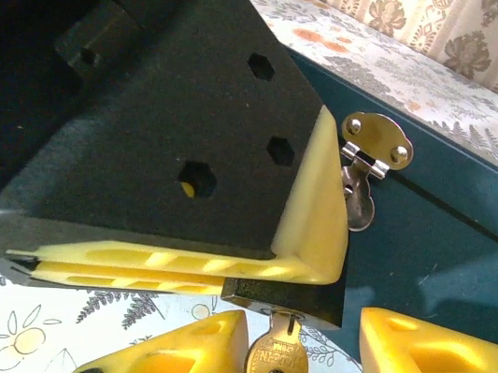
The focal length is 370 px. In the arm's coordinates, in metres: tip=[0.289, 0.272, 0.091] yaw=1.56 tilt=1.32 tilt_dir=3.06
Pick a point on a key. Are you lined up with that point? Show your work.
Key: at (279, 351)
Going straight down, the gripper lands at: (304, 327)
Gap right in the image ≈ -0.006 m
Gap up in the image ≈ -0.007 m
Image right, in the arm's axes = (cos(yaw), sin(yaw)) = (cos(1.56), sin(1.56)) = (0.011, 1.000)
Image up, in the arm's axes = (-sin(yaw), cos(yaw)) = (-1.000, 0.011)
Move = gap right × image right + gap up × image up = -0.006 × (0.011, 1.000) + (-0.007) × (-1.000, 0.011) = (0.007, -0.006) m
New position = tip + move = (0.289, 0.272) + (0.007, -0.006) = (0.296, 0.266) m
Distance to move = √(0.007² + (-0.006)²) = 0.009 m
Lined up (within 0.02 m)? 0.009 < 0.02, so yes
